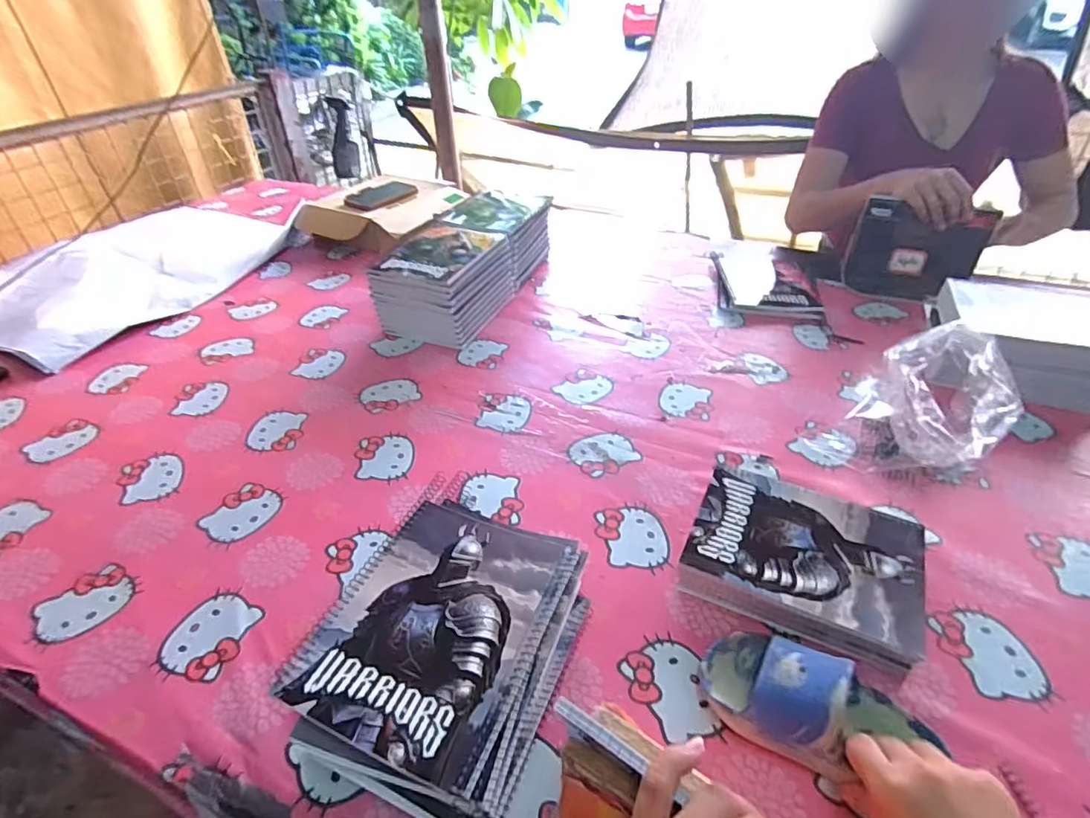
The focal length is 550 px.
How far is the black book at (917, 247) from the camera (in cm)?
98.2
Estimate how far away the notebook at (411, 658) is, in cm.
43.6
